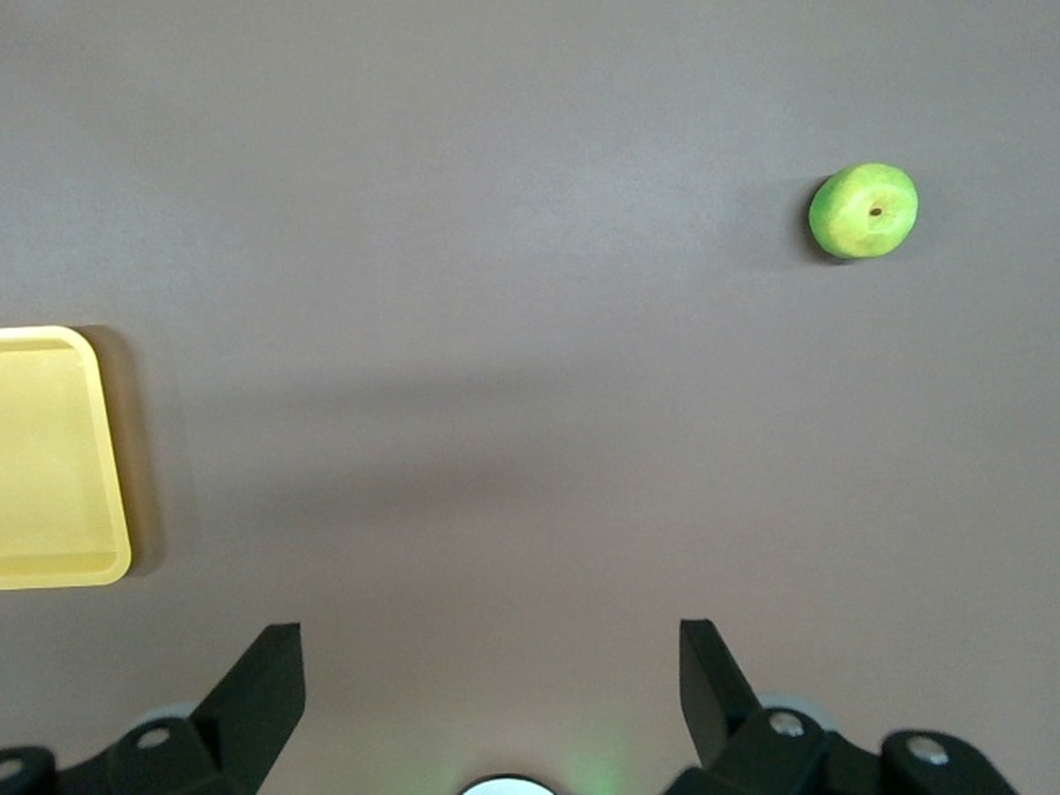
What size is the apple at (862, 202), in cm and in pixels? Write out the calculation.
Actual span ≈ 7.7 cm
Edges: (862, 164), (862, 259)
Apparent span = 259 − 164 = 95 px
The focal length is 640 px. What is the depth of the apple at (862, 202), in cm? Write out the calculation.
Depth = focal length × actual span / apparent span = 640 × 7.7 / 95 = 51.9 cm
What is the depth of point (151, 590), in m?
0.678
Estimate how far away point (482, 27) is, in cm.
56.8
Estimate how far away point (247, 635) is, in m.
0.686
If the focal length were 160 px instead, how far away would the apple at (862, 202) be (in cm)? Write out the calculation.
Depth = focal length × actual span / apparent span = 160 × 7.7 / 95 = 13.0 cm
